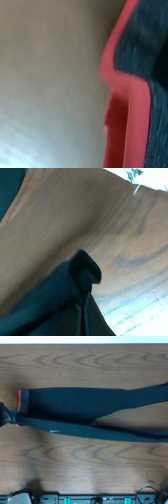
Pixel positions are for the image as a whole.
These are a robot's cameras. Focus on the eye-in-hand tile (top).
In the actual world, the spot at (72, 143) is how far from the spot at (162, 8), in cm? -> about 15.1 centimeters
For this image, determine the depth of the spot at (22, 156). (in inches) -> about 11.6 inches
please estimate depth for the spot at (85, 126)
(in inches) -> about 11.8 inches
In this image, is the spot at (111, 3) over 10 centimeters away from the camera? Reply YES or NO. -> YES
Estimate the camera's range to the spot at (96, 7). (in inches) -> about 11.9 inches
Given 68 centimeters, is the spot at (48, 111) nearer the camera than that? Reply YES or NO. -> YES
